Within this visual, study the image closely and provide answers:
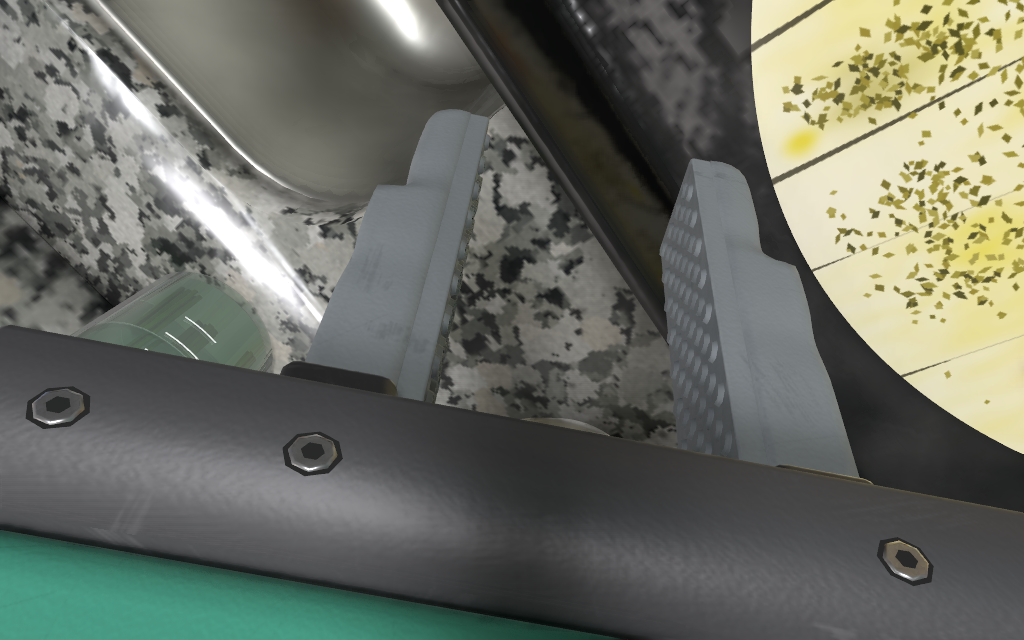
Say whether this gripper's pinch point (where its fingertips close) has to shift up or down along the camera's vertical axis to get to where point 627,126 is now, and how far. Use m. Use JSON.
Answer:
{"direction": "up", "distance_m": 0.033}

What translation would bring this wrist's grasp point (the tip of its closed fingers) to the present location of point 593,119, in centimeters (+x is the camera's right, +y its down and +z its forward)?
(1.1, -3.3, 9.3)

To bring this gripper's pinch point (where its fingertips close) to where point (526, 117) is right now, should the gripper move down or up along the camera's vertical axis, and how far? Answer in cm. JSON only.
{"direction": "up", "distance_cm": 3.1}

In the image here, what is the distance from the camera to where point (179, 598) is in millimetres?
60

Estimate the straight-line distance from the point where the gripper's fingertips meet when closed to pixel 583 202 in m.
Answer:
0.090

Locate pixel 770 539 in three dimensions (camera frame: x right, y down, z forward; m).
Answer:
(0.022, 0.018, 0.074)

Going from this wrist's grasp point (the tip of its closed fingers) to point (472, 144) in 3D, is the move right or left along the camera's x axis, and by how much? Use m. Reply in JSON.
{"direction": "left", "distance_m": 0.019}

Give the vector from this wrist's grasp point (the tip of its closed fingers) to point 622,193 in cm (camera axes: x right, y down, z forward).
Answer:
(2.0, -1.2, 9.6)

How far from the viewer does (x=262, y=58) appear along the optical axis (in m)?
0.384

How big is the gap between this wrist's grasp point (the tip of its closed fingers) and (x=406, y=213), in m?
0.047

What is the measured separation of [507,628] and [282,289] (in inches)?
12.31

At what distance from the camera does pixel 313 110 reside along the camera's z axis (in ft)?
1.283

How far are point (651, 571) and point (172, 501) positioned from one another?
0.037 meters

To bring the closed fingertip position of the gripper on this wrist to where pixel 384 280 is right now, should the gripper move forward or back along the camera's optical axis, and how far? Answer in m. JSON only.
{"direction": "back", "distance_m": 0.050}

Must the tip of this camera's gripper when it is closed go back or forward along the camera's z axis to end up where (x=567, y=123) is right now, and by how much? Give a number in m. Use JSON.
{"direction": "forward", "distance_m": 0.086}

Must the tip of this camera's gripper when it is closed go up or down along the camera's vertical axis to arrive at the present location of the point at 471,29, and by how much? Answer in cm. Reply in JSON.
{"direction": "up", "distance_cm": 5.2}

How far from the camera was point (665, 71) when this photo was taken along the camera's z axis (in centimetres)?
25.6

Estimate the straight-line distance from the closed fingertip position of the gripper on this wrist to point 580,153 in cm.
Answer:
9.0

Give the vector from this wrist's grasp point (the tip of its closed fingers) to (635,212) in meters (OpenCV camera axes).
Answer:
(0.024, -0.007, 0.098)

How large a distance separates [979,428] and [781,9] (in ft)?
0.482
